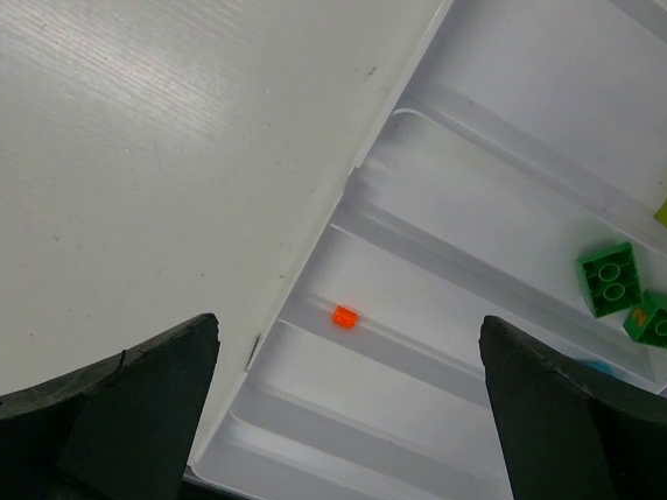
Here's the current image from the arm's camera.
For a person standing where the camera is and facing the same way, which hand, left or right, is nearer to the green brick at [664, 319]? Return JSON.
=> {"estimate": "right"}
If the green brick at [664, 319] were slid sideways to the farther side edge of the photo, which edge would it reach, right or left? Return JSON.
=> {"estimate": "left"}
